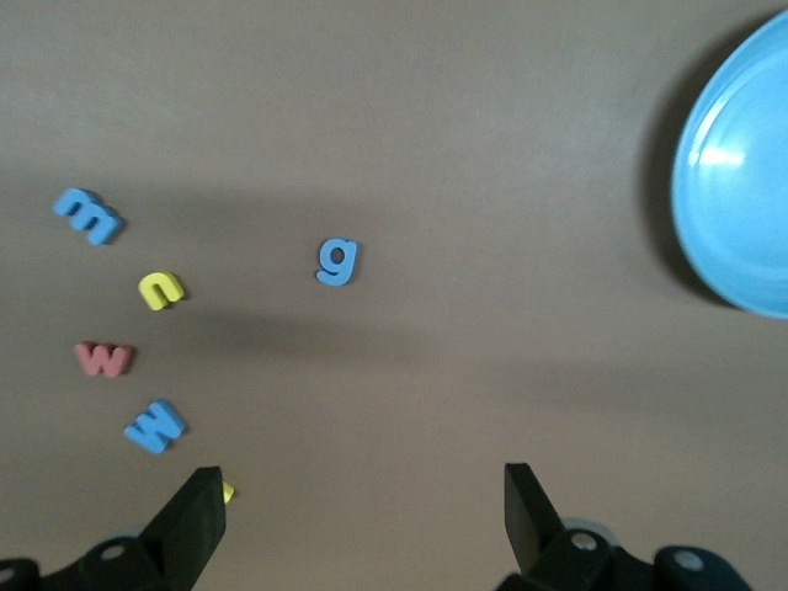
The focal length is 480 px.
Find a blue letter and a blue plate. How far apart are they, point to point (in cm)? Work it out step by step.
Blue letter: pixel (335, 273), depth: about 33.2 cm
Blue plate: pixel (731, 156), depth: about 31.1 cm
Difference across the image: about 27.4 cm
Depth difference = 33.2 - 31.1 = 2.1 cm
Total distance = sqrt(difference across the image^2 + depth difference^2) = sqrt(27.4^2 + 2.1^2) = 27.5 cm
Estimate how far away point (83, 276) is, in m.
0.336
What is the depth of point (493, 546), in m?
0.389
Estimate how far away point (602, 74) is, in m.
0.304
